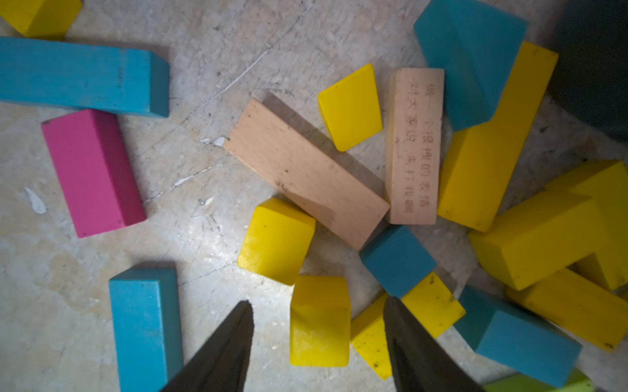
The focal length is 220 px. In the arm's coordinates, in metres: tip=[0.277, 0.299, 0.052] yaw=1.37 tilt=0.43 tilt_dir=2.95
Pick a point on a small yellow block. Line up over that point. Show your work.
Small yellow block: pixel (319, 319)
Spot straight below the gripper: (317, 300)
Error right in the picture ≈ 0.002 m
Error up in the picture ≈ -0.008 m
Picture right, in the arm's axes = (cos(yaw), sin(yaw)) = (cos(1.37), sin(1.37)) = (0.199, 0.980)
Picture up, in the arm's axes = (-sin(yaw), cos(yaw)) = (-0.980, 0.199)
Move = error right × picture right + error up × picture up = 0.002 × (0.199, 0.980) + (-0.008) × (-0.980, 0.199) = (0.008, 0.000) m
New position = tip + move = (0.277, 0.299) + (0.008, 0.000) = (0.285, 0.299) m
Length of the move = √(0.008² + 0.000²) = 0.008 m
Lined up before the move (within 0.02 m)? 0.008 < 0.02, so yes
